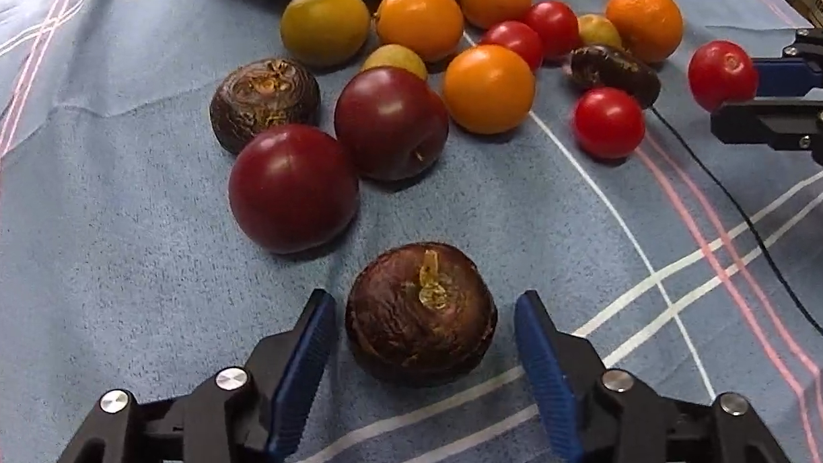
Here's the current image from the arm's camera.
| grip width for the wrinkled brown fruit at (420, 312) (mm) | 39 |
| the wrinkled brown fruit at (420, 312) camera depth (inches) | 3.9 |
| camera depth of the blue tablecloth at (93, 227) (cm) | 12.4 |
